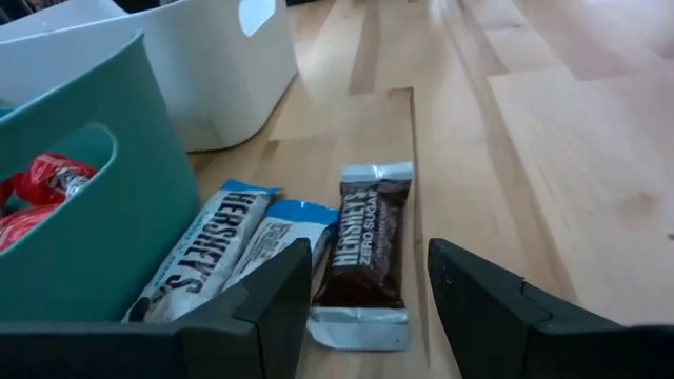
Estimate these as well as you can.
Q: Looking at the gripper, is the teal basket seen at (x=95, y=211) off to its left or its right? Reply in plain English.
A: From what I can see, left.
Q: Distance from the jaw tips to the dark bar seen at (x=367, y=250) along the approach axis? Reply in plain English.
A: 0.7 cm or so.
